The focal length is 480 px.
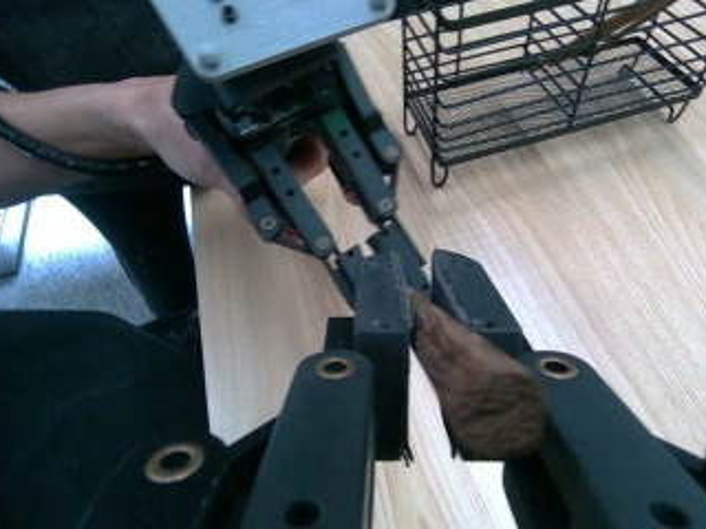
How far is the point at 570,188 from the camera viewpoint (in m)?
0.336

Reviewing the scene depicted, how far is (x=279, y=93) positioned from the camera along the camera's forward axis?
0.623ft

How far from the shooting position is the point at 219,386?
291mm

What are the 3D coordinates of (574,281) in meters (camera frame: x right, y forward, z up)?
(0.139, 0.294, -0.010)

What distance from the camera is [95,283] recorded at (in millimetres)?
1181

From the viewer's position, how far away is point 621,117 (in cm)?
34.4

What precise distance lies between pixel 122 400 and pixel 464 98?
0.347m

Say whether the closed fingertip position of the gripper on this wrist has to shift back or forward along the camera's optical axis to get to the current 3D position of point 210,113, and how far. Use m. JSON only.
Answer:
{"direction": "forward", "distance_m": 0.080}

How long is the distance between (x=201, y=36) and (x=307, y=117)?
0.181 feet

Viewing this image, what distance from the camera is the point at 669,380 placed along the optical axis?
0.252m

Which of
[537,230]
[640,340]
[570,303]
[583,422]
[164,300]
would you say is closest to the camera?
[583,422]

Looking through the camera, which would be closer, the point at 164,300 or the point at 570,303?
the point at 570,303

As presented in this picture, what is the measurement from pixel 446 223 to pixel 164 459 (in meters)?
0.294

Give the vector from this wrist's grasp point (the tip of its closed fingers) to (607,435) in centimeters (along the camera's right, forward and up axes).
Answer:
(1.8, -5.5, -1.5)

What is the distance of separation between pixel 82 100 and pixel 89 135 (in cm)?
1.9

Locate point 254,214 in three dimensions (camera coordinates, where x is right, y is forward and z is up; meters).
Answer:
(-0.038, 0.191, 0.020)

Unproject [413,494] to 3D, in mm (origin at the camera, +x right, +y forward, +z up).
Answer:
(31, 240, -116)

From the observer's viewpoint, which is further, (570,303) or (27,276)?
(27,276)

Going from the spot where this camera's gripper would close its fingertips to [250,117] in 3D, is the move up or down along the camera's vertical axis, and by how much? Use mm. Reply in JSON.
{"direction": "up", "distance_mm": 63}

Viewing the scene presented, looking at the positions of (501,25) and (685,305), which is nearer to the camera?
(685,305)

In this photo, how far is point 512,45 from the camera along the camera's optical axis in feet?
1.429

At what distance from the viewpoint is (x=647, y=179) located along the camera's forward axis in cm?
33.1

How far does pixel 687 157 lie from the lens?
33.7 centimetres

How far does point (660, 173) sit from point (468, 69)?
0.602 feet

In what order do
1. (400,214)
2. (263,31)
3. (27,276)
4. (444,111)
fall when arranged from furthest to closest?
(27,276), (444,111), (400,214), (263,31)

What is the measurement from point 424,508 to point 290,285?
159 mm

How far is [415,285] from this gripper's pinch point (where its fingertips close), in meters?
0.078
